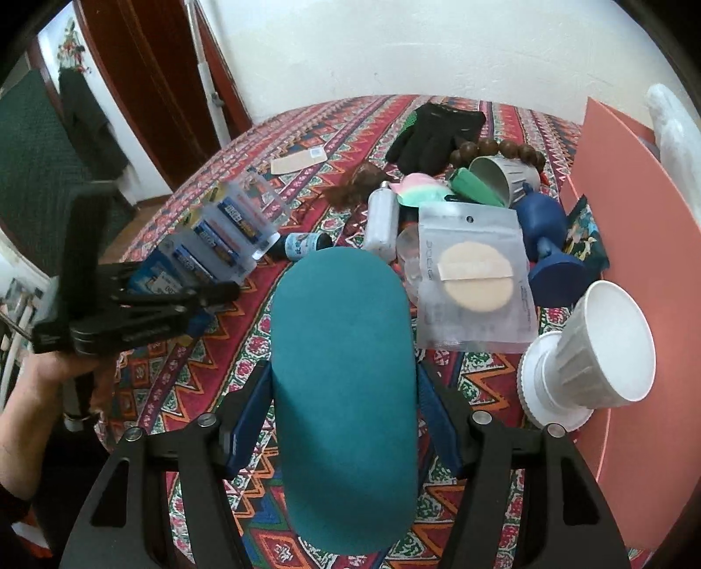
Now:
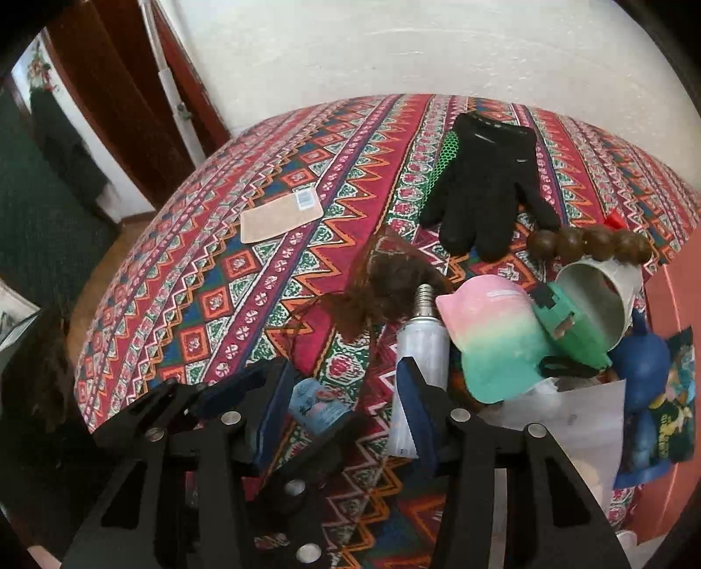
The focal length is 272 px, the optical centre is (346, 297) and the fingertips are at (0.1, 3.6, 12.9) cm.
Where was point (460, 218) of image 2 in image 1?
[410, 153]
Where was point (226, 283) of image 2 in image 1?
[260, 194]
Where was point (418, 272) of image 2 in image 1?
[382, 177]
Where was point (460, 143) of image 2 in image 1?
[417, 117]
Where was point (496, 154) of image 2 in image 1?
[440, 122]
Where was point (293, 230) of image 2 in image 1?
[307, 167]
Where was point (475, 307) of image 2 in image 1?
[410, 182]
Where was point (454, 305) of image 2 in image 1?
[398, 183]
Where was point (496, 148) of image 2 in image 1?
[441, 119]
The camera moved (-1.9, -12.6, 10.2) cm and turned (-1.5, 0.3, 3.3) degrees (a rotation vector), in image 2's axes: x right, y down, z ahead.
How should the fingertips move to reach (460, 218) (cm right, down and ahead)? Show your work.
Match in image 1: (410, 153)
Lens distortion: too large to triangulate
Depth ≈ 18.2 cm
Right of the camera ≈ 8.4 cm
Down from the camera ≈ -5.9 cm
Offset = (right, down, depth) - fingertips = (8.4, -5.9, 18.2) - (0.1, 3.6, 12.9) = (8.3, -9.5, 5.3) cm
If I closed now, would that point be between the fingertips? no
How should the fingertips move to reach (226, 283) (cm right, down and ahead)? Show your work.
Match in image 1: (260, 194)
Lens distortion: too large to triangulate
Depth ≈ 22.6 cm
Right of the camera ≈ -10.6 cm
Down from the camera ≈ -1.2 cm
Offset = (right, down, depth) - fingertips = (-10.6, -1.2, 22.6) - (0.1, 3.6, 12.9) = (-10.7, -4.8, 9.7) cm
If I closed now, would that point be between the fingertips? no
